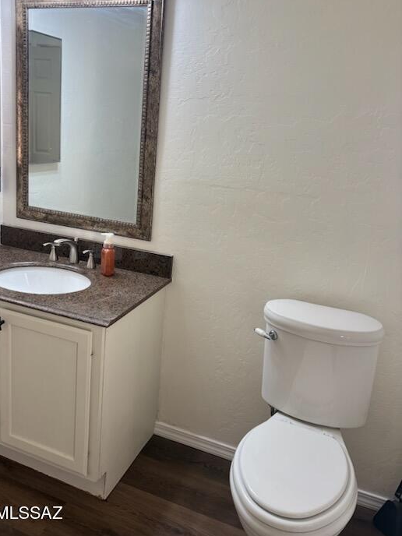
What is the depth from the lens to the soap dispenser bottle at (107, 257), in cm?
199.0
